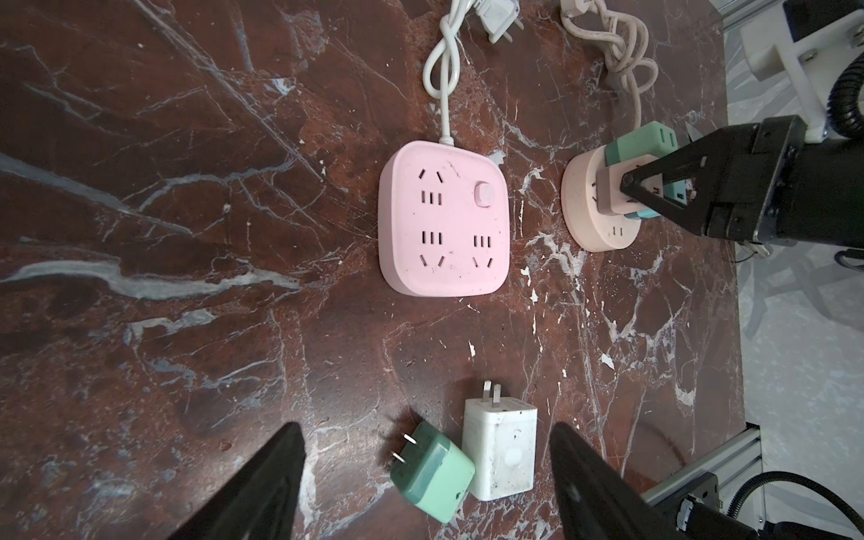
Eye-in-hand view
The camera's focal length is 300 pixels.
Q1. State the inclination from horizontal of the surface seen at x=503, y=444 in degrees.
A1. approx. 1 degree

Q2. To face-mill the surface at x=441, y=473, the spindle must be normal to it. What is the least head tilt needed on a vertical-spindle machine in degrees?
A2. approx. 0 degrees

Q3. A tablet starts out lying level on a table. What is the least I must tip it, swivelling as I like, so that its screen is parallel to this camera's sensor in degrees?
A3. approx. 30 degrees

